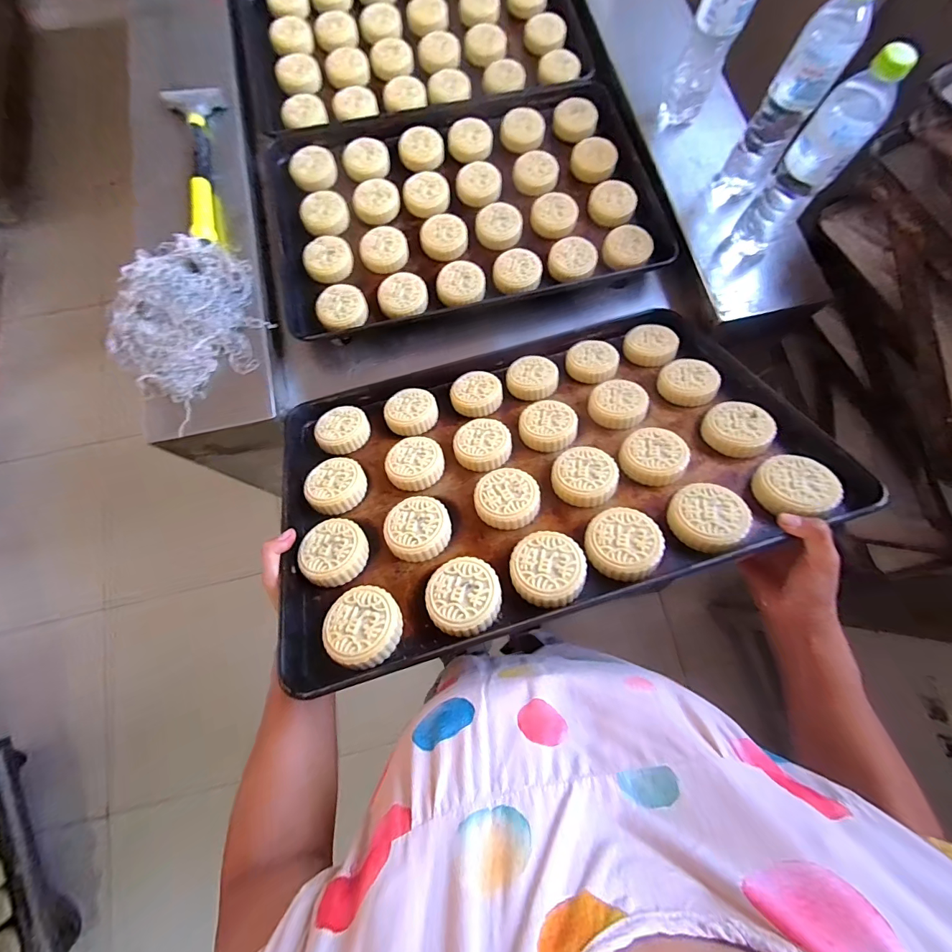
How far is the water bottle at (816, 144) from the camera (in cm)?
50.5
